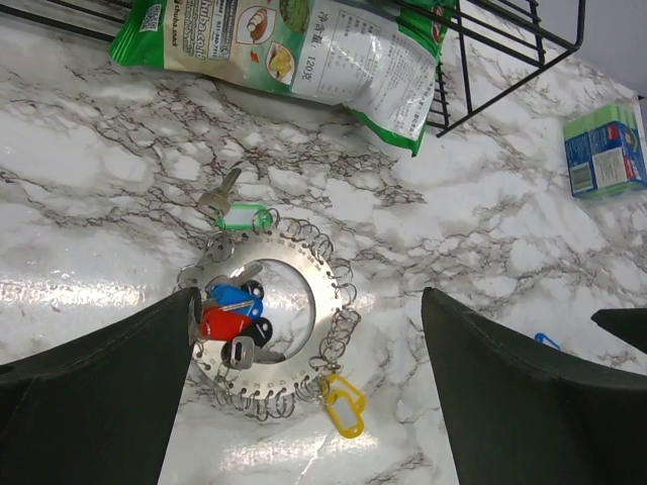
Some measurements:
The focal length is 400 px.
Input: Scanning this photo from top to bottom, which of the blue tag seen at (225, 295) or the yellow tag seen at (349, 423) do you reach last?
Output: The yellow tag
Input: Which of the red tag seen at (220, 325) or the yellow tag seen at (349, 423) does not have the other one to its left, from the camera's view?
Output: The red tag
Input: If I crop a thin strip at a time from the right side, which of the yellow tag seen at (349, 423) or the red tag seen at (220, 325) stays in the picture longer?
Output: The red tag
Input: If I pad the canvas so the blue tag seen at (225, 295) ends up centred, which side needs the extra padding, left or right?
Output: Left
